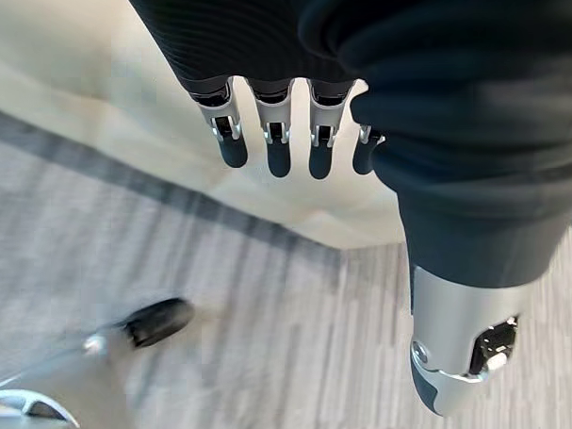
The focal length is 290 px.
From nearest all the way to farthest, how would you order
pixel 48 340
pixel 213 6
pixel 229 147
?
pixel 213 6 → pixel 229 147 → pixel 48 340

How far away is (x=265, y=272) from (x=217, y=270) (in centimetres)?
12.5

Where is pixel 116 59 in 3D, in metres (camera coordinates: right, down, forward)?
(-0.171, -0.156, 0.316)

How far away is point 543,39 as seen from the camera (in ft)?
0.124

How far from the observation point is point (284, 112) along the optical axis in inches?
6.12

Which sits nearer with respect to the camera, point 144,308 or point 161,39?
point 161,39

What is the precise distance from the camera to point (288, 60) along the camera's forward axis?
83mm

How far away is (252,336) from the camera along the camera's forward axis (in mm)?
681

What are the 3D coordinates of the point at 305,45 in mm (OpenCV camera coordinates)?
(4, -35, 64)

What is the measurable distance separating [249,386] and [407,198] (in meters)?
0.721

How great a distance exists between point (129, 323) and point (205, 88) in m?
0.549

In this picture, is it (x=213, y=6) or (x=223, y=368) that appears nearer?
(x=213, y=6)

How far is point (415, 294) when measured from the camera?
0.064 metres

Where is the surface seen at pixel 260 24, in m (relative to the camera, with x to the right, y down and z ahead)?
(-0.006, -0.043, 0.070)

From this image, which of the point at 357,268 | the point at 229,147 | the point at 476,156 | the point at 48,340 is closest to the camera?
the point at 476,156

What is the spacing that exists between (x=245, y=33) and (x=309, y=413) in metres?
0.857

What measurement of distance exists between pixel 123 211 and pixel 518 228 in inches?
25.77

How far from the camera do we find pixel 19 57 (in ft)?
1.089

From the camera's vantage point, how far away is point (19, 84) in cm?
37.6

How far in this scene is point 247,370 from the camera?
65.9 cm

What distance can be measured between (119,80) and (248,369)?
0.602 metres

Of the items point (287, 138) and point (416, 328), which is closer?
point (416, 328)

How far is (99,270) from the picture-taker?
1.807 ft
